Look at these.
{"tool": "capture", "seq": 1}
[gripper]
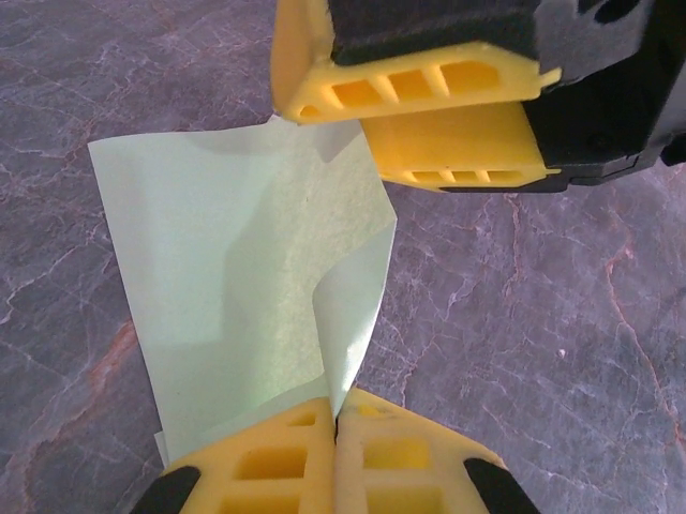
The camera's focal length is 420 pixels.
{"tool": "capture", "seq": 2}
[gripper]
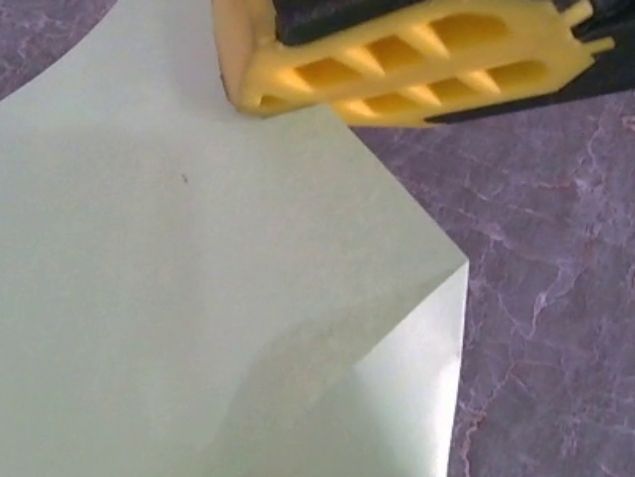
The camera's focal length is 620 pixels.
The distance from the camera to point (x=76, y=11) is 19 centimeters.
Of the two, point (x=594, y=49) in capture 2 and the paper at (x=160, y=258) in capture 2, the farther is the paper at (x=160, y=258) in capture 2.
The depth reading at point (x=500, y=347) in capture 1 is 17 centimeters.
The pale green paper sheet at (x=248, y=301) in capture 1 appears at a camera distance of 14 centimeters.
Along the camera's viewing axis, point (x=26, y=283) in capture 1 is 12 centimeters out.
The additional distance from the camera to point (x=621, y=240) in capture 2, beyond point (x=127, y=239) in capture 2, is 4 centimeters.
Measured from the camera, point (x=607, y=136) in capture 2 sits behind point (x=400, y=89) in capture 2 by 9 centimeters.
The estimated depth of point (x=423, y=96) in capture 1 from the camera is 8 centimeters.
